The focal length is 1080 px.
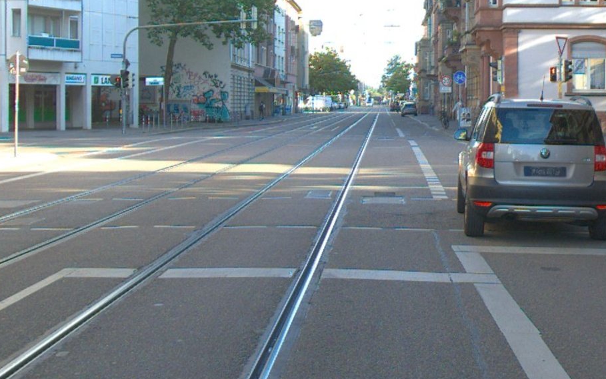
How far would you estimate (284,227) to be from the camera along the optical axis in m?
13.8

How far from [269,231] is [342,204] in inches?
143

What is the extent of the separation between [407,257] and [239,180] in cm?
1141

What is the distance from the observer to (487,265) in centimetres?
1069

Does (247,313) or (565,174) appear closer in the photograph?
(247,313)

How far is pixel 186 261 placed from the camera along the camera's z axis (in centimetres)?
1106

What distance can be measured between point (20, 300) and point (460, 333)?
370cm

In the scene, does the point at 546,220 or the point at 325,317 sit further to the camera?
the point at 546,220

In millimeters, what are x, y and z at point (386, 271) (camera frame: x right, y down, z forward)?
(791, 735, 10237)

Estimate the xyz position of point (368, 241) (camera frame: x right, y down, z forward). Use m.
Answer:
(0.77, 0.57, 12.62)

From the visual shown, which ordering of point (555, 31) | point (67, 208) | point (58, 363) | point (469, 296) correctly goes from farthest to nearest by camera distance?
point (555, 31)
point (67, 208)
point (469, 296)
point (58, 363)

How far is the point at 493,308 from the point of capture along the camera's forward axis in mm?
8484

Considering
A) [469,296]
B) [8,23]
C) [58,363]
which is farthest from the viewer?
[8,23]

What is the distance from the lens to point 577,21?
47079 mm

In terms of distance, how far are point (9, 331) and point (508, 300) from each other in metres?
3.81

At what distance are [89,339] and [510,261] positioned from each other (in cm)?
493

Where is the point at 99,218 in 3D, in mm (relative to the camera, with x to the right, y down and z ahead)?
(-2863, 377, 15760)

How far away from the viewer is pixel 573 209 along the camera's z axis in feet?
39.7

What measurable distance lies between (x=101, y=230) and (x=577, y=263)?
262 inches

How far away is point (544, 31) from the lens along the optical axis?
4729 centimetres

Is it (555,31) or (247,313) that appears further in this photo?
(555,31)

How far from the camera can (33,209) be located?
1719 centimetres

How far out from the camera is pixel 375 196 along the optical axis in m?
18.2
